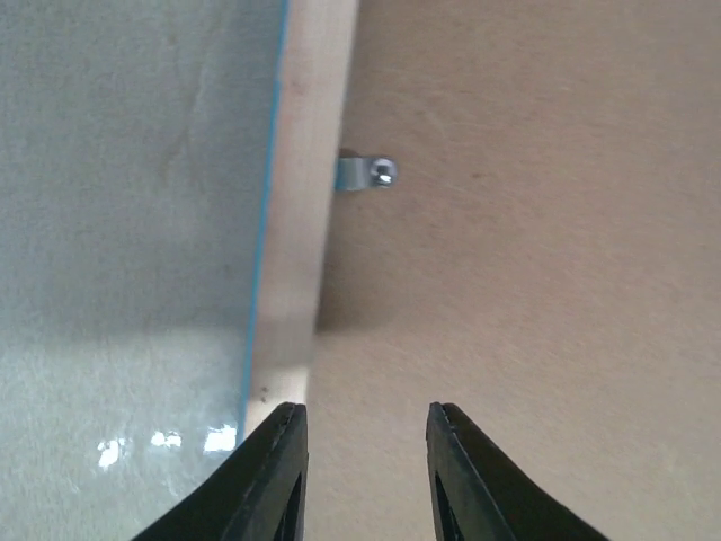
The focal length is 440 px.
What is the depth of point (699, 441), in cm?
17.0
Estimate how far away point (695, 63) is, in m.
0.133
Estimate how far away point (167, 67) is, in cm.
10.4
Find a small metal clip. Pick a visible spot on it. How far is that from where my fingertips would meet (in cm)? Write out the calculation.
Where the fingertips would meet: at (368, 427), depth ≈ 9.5 cm
Small metal clip: at (366, 171), depth ≈ 11.1 cm
Ahead = object depth - fingertip depth = 11.1 - 9.5 = 1.6 cm
Right of the fingertips ≈ 0.0 cm
Down from the fingertips ≈ -5.9 cm
Straight-line distance = sqrt(ahead^2 + right^2 + down^2) = sqrt(1.6^2 + 0.0^2 + (-5.9)^2) = 6.1 cm
